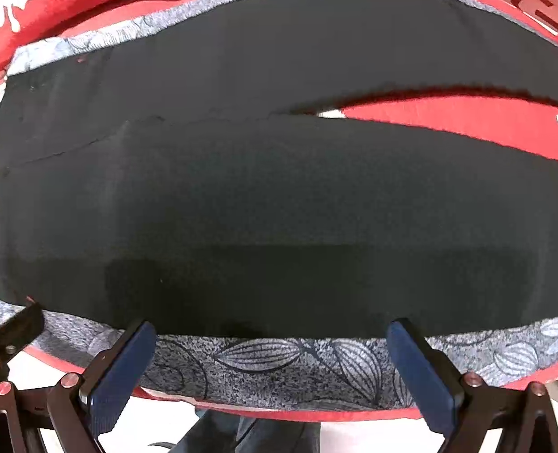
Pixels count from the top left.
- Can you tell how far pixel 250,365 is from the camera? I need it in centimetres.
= 13.7
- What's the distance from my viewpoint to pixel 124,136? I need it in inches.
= 6.6
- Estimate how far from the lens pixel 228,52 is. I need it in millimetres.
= 177
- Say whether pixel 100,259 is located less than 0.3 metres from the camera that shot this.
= yep
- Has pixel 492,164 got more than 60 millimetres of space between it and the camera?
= yep
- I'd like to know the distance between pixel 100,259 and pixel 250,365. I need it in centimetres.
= 12.1
